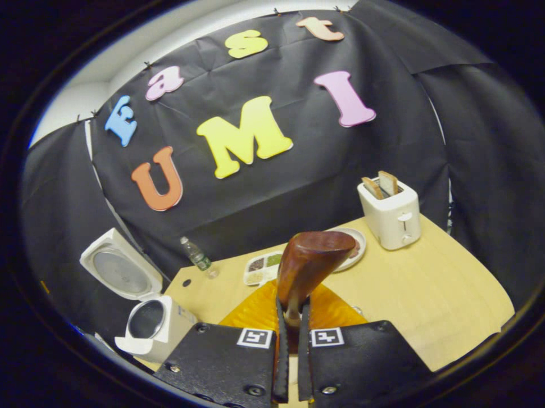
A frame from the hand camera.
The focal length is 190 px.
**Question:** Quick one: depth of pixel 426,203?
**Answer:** 692 millimetres.

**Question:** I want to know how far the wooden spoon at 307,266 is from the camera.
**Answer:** 76 millimetres.

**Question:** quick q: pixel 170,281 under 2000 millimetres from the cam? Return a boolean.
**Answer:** True

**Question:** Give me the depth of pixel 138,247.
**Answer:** 821 millimetres.

